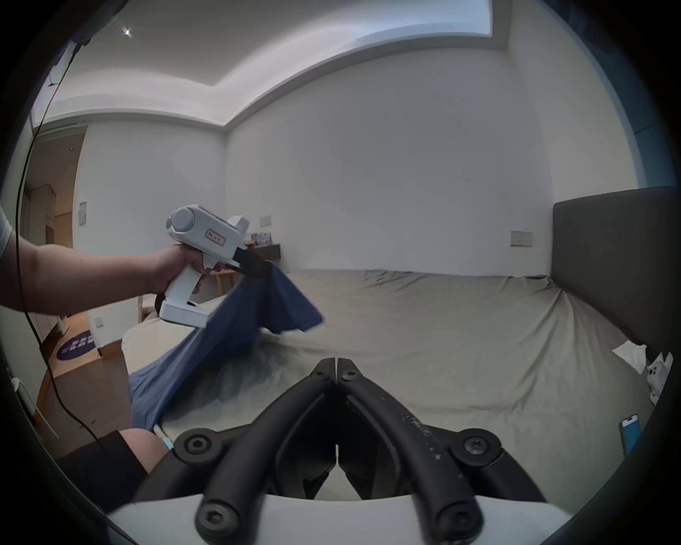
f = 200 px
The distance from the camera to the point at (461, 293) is 34.1 inches.
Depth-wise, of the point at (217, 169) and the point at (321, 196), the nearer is the point at (321, 196).
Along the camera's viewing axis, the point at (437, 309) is 29.1 inches out.
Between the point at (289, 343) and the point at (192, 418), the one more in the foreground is the point at (192, 418).
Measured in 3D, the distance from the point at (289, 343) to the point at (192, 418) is 14.2 inches.
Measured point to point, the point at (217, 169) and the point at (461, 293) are 112.9 inches apart.
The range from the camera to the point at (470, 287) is 36.9 inches.
